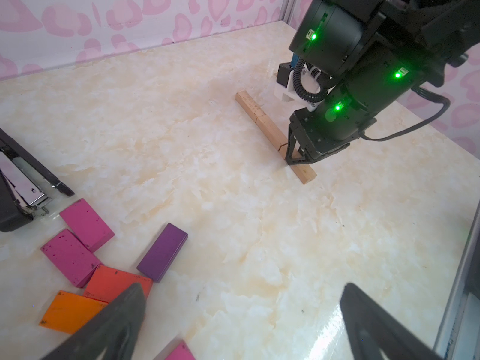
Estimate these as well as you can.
How far am I from the open black stapler at (7, 183), measured at the fingertips?
319 millimetres.
